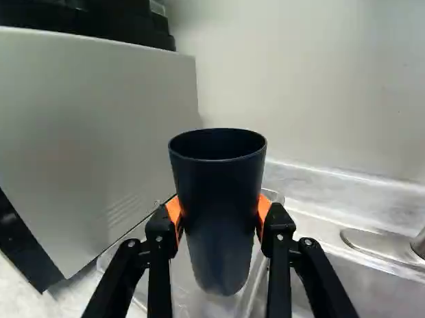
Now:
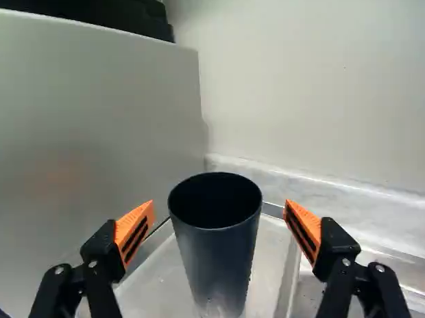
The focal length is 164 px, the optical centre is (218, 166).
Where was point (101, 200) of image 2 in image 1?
[120, 178]
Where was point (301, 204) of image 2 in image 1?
[284, 187]
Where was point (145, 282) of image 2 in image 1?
hidden
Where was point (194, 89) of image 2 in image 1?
[192, 90]
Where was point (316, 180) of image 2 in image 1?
[295, 167]
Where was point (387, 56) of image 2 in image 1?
[349, 62]
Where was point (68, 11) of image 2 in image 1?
[95, 30]
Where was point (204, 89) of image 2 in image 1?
[201, 89]
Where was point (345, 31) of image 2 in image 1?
[316, 41]
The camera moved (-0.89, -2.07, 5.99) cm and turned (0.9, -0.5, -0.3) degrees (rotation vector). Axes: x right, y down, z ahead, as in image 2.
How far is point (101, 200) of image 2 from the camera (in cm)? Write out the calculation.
In image 1: (120, 178)
Lens distortion: small
With the camera's turn undone = (120, 178) rotated by (-0.9, 0.5, 0.3) degrees = (122, 180)
Parallax in x = 122 - 101 = 21 px
Pixels from centre = 122 - 218 = -96 px
Depth = (focal length * move right - pixels from centre * move ahead) / parallax = (164 * (-0.89) - (-96) * 5.99) / 21 = (-145.96 - (-575.04)) / 21 = 429.08 / 21 = 20.4 cm
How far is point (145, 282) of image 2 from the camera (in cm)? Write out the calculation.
In image 1: hidden, so can't triangulate
Depth ~ 24.6 cm
